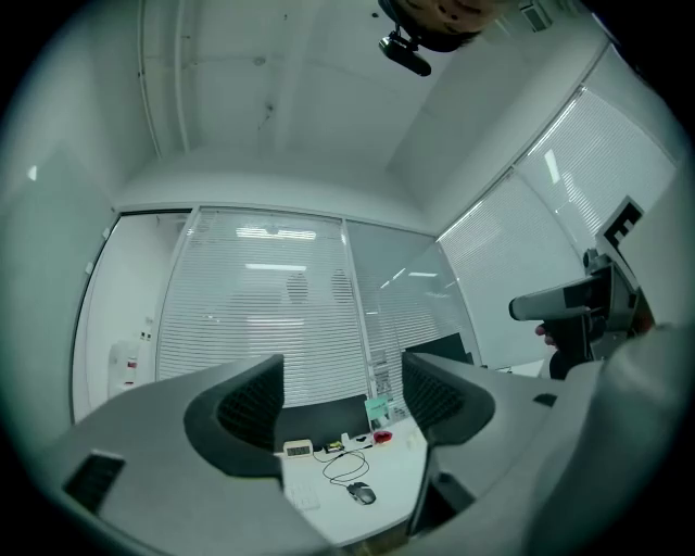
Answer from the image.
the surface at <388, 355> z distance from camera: 109.1 cm
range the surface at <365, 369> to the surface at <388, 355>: 20.7 cm
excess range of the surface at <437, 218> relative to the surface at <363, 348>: 99.8 cm
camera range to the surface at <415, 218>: 204.3 cm
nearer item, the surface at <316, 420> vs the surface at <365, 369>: the surface at <316, 420>
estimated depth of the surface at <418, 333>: 126.3 cm
